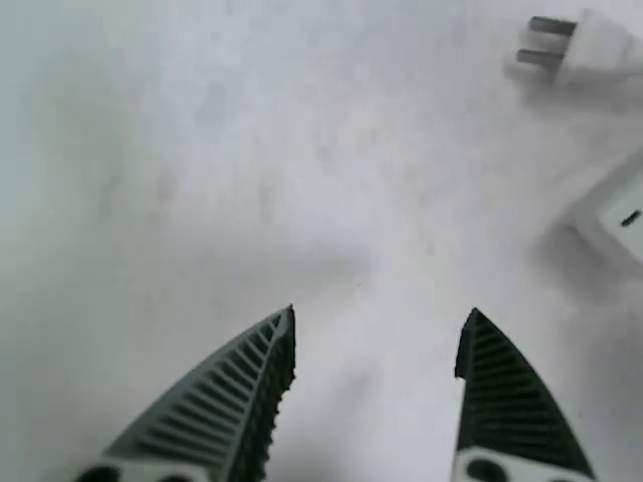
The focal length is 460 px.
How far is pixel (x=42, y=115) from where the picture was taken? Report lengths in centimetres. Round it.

~17 centimetres

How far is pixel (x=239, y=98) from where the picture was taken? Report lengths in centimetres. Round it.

~16 centimetres

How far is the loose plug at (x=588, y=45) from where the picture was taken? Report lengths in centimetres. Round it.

~14 centimetres

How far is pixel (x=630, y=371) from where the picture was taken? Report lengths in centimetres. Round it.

~15 centimetres

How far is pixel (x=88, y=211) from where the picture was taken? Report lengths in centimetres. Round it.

~17 centimetres

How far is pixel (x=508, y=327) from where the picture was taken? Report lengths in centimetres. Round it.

~15 centimetres

